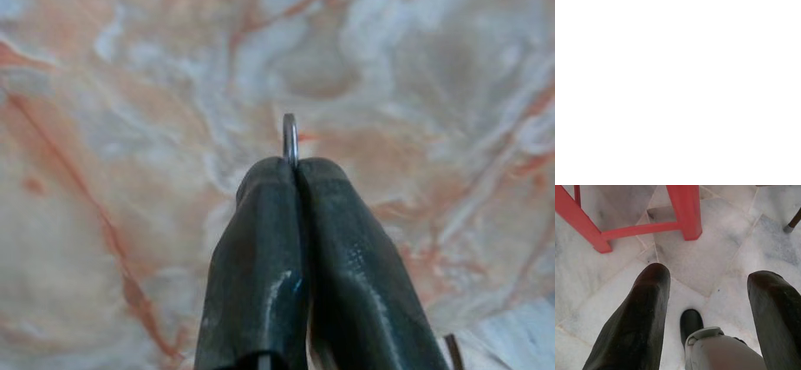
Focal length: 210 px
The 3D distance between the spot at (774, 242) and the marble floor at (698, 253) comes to 10 inches.
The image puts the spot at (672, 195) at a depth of 16 inches.
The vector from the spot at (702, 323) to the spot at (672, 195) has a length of 16 inches.
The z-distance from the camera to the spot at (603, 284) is 26 inches.
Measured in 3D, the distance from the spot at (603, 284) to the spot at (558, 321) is 7 inches.
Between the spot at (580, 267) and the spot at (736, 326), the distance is 20 inches.
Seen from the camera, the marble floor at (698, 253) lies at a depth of 26 inches.
